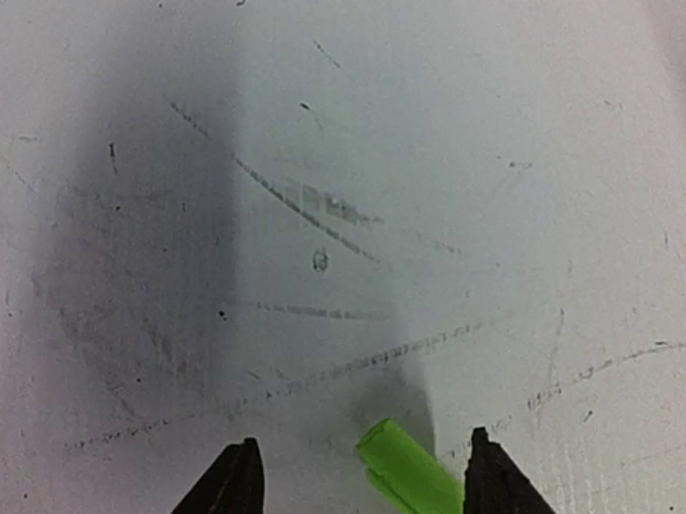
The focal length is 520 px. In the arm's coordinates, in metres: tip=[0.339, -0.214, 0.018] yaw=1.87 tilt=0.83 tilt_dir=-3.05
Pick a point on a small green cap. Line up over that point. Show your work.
Small green cap: pixel (412, 485)
Going straight down, the gripper lands at: (352, 453)
Gap right in the picture ≈ 0.013 m
Gap up in the picture ≈ -0.008 m
Picture right, in the arm's axes = (cos(yaw), sin(yaw)) = (cos(1.87), sin(1.87)) = (-0.295, 0.956)
Picture up, in the arm's axes = (-sin(yaw), cos(yaw)) = (-0.956, -0.295)
Move = gap right × picture right + gap up × picture up = 0.013 × (-0.295, 0.956) + (-0.008) × (-0.956, -0.295) = (0.004, 0.015) m
Target = tip + move = (0.339, -0.214) + (0.004, 0.015) = (0.343, -0.199) m
Distance to move = √(0.004² + 0.015²) = 0.016 m
Lined up before moving (within 0.02 m)? 0.016 < 0.02, so yes
